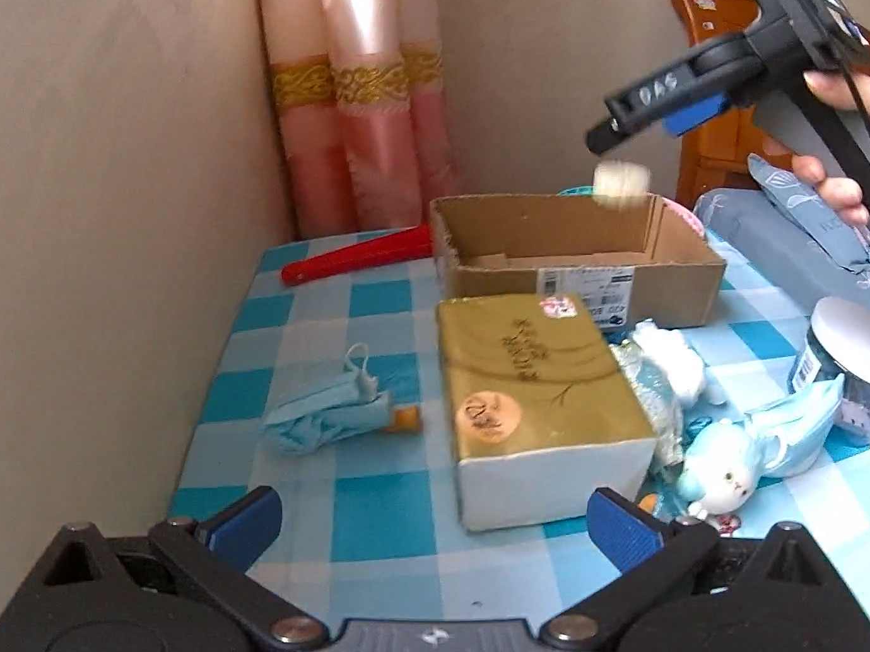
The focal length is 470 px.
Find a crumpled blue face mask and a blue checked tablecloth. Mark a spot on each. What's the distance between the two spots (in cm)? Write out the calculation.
Crumpled blue face mask: pixel (330, 413), depth ~ 26.8 cm
Blue checked tablecloth: pixel (376, 523), depth ~ 24.8 cm
Difference across the image ~ 6.5 cm
Depth difference = 26.8 - 24.8 = 2.0 cm
Distance = sqrt(difference across the image**2 + depth difference**2) = sqrt(6.5**2 + 2.0**2) = 6.8 cm
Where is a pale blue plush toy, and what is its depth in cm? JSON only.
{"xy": [749, 454], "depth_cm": 20.4}
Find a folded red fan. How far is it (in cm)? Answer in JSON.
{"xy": [358, 253], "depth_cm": 46.6}
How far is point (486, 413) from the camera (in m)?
0.219
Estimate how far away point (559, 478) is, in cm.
21.3
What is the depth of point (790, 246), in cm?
74.6
